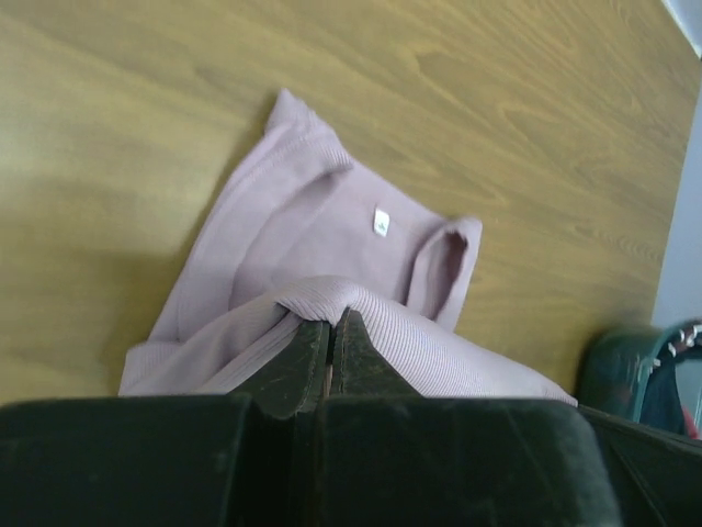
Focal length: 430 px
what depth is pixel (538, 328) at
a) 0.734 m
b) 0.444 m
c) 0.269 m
b)
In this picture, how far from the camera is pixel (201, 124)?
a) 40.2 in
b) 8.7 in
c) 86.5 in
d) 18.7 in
b)
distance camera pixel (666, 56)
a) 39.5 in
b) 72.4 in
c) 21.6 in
c)
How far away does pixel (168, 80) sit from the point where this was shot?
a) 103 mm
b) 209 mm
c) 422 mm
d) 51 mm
b)
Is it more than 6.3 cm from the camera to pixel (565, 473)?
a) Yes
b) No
b)
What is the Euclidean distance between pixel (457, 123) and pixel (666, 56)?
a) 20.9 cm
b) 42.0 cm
b)
